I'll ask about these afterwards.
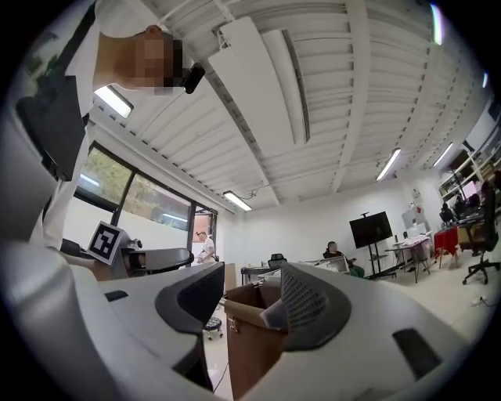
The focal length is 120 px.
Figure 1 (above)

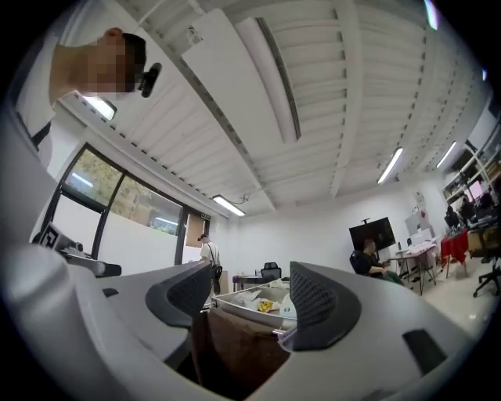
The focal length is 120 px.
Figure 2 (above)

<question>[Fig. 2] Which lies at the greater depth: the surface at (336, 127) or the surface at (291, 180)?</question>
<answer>Looks like the surface at (291, 180).</answer>
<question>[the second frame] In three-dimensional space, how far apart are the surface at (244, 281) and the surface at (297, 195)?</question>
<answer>approx 2.85 m</answer>
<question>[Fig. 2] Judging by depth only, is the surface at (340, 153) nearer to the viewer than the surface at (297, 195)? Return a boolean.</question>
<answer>True</answer>
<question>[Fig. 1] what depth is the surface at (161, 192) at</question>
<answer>Around 2.27 m.</answer>
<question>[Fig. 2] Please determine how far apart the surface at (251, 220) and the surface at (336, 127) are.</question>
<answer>About 3.36 m.</answer>
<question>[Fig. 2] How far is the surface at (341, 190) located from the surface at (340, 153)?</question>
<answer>~1.56 m</answer>
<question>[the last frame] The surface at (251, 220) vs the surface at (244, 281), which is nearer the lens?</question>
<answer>Going with the surface at (244, 281).</answer>
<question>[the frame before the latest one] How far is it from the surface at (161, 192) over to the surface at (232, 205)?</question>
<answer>About 2.27 m apart.</answer>
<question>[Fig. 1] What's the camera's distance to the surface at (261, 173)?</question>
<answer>About 2.35 m from the camera.</answer>
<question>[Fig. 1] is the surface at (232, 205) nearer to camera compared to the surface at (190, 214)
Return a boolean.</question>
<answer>False</answer>
